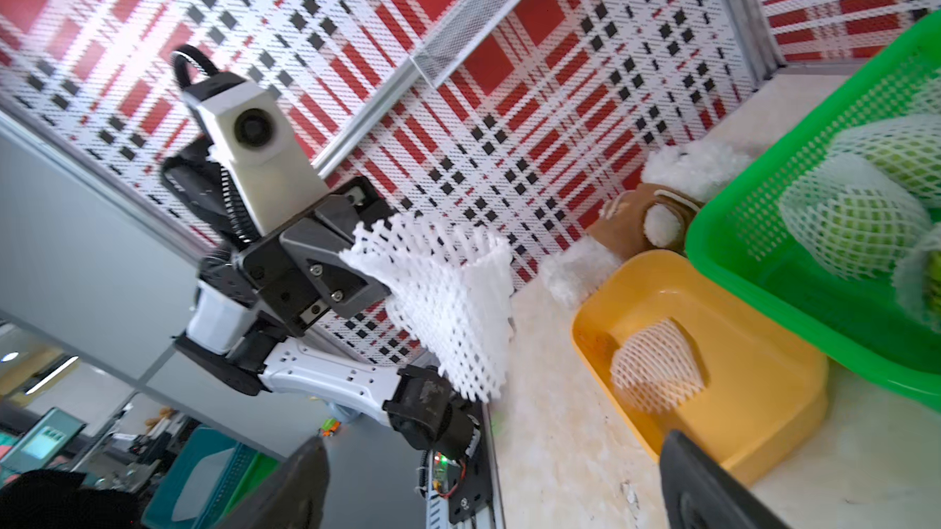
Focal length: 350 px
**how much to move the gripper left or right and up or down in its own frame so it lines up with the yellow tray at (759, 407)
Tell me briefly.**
It's 249 mm right and 173 mm down.

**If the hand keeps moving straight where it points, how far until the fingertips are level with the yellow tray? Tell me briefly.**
175 mm or so.

